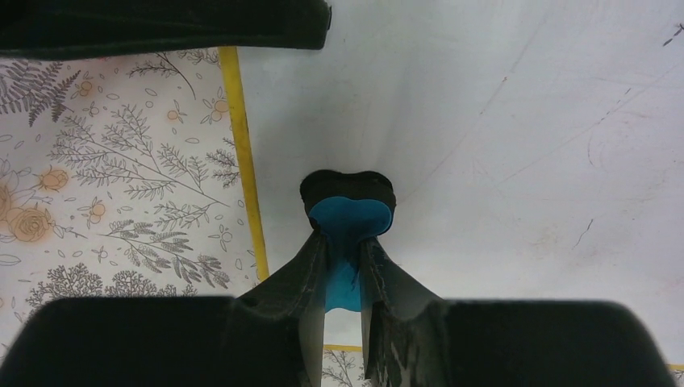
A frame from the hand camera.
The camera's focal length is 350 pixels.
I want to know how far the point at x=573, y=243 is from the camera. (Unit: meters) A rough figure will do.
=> Around 0.16 meters.
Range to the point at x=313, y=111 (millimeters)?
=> Somewhere near 122 millimeters.
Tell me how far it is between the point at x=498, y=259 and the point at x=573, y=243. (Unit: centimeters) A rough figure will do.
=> Roughly 3 centimeters.
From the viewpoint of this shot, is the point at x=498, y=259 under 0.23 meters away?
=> yes
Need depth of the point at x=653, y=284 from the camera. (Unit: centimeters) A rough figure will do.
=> Approximately 19 centimeters.
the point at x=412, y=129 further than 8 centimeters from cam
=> yes
